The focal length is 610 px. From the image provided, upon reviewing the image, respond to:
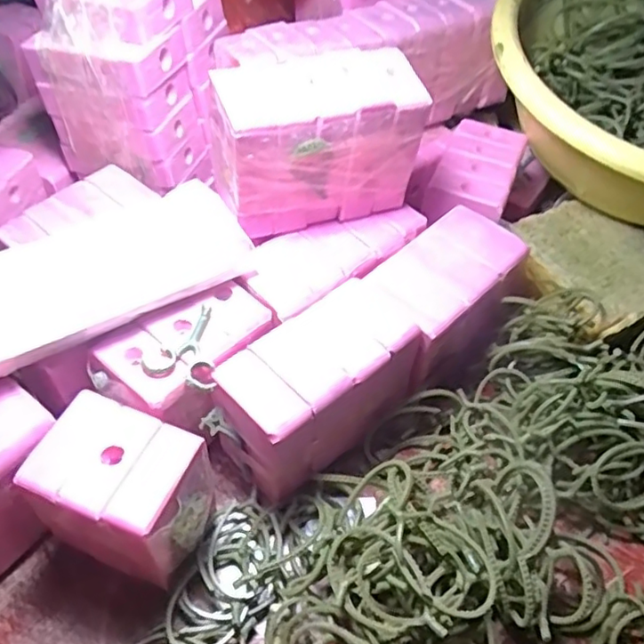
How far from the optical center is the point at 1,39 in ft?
1.42

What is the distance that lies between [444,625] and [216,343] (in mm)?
143

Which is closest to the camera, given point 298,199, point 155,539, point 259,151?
point 155,539

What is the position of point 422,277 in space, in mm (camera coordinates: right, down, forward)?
(50, -22, 302)

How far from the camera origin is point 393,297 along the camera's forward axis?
0.956 ft

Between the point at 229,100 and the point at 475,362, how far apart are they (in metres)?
0.19

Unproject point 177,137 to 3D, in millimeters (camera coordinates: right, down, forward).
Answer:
(-81, -103, 341)

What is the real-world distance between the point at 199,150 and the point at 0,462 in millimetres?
214

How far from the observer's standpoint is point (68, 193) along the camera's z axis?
0.33 meters

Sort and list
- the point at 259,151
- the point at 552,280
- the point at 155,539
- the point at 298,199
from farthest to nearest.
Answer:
the point at 552,280 > the point at 298,199 > the point at 259,151 > the point at 155,539

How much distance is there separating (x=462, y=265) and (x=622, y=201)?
0.12m

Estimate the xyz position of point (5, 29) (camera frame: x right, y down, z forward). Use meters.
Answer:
(-0.228, -0.210, 0.439)

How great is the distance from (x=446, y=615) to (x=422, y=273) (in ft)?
0.50

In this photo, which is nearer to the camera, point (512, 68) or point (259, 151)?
point (259, 151)

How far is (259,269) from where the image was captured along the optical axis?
0.968ft

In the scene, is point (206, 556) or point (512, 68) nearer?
point (206, 556)

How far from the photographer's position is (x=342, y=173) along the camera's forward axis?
0.29m

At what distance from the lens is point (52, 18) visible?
308mm

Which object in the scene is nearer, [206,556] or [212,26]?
[206,556]

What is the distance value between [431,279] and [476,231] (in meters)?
0.05

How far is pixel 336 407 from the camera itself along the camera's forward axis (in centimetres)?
26.0

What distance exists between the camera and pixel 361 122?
271 millimetres

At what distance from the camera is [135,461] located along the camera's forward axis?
0.760ft
